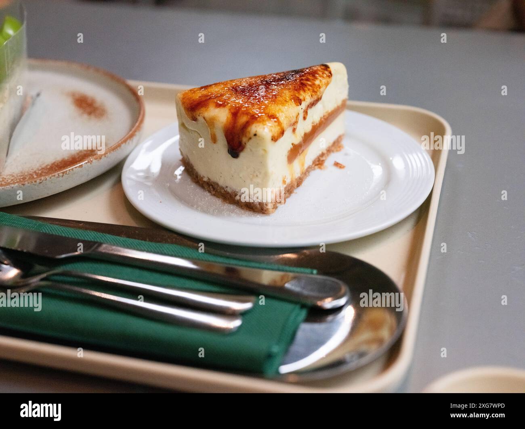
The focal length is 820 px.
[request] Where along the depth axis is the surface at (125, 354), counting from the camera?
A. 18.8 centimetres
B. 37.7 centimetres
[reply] B
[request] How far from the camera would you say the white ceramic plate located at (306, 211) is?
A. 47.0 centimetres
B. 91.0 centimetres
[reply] A
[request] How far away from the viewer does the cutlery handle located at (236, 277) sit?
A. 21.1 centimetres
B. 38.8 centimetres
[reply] B
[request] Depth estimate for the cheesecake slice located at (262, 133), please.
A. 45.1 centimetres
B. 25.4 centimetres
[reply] A
